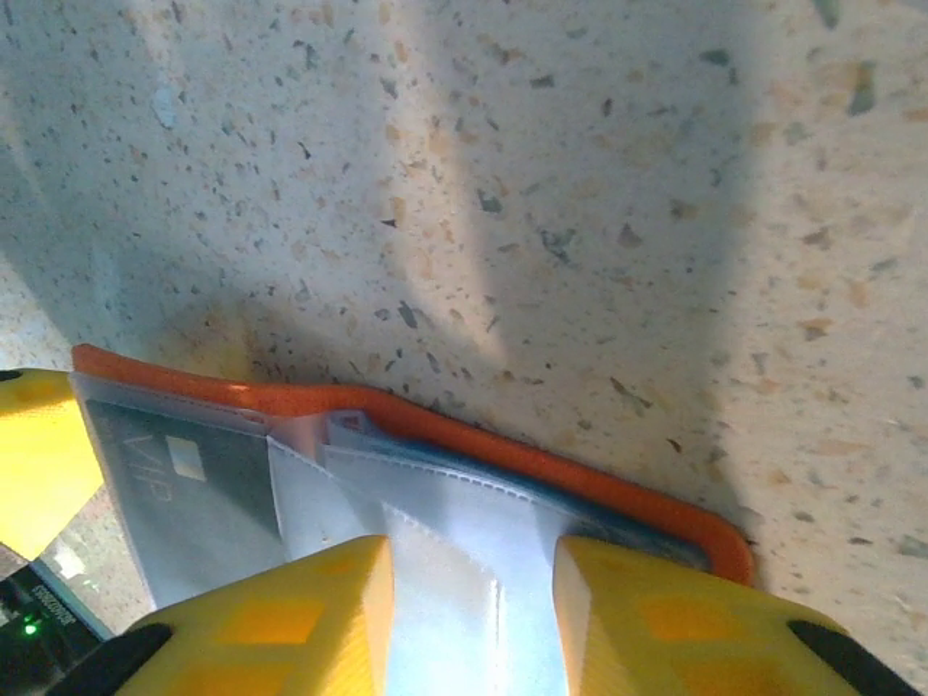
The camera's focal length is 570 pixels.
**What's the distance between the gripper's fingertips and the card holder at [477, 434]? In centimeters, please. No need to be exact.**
The gap is 2 cm.

